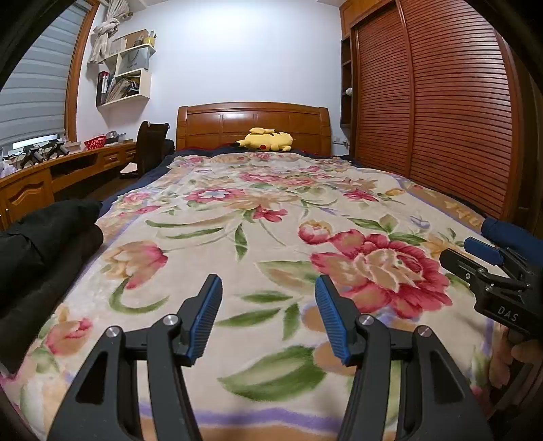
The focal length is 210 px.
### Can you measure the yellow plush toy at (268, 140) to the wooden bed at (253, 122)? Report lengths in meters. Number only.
0.32

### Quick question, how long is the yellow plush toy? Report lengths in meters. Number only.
0.41

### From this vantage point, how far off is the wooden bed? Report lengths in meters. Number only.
1.76

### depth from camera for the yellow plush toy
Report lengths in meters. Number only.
1.62

